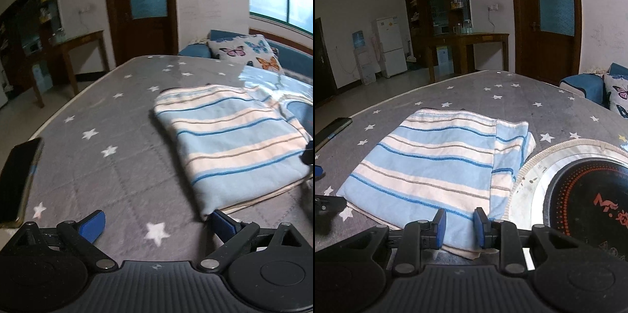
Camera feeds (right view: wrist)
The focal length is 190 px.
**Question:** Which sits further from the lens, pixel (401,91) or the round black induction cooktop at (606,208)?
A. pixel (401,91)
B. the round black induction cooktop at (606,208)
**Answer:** A. pixel (401,91)

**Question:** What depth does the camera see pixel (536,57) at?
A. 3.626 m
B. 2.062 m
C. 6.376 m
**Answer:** B. 2.062 m

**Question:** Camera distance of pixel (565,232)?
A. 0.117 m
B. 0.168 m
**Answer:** B. 0.168 m

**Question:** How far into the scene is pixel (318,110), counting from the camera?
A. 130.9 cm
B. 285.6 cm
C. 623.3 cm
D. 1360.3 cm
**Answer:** B. 285.6 cm

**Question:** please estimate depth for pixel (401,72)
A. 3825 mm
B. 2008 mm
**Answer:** A. 3825 mm

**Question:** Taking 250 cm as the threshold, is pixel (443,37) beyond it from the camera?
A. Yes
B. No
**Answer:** B. No

